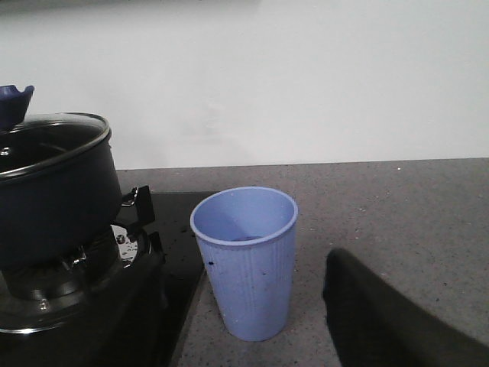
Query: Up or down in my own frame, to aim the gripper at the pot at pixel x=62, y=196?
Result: Down.
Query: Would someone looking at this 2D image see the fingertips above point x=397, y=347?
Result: Yes.
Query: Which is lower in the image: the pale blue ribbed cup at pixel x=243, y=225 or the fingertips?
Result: The fingertips.
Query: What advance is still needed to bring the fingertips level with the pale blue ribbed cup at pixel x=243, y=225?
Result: 197 mm.
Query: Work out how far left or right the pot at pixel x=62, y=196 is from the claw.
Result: 146 mm left.
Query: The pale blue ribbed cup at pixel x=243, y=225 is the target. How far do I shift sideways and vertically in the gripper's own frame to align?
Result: 2 mm left and 88 mm down.
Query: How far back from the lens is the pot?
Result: 300 mm.
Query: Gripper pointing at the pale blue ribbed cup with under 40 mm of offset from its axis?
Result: No.
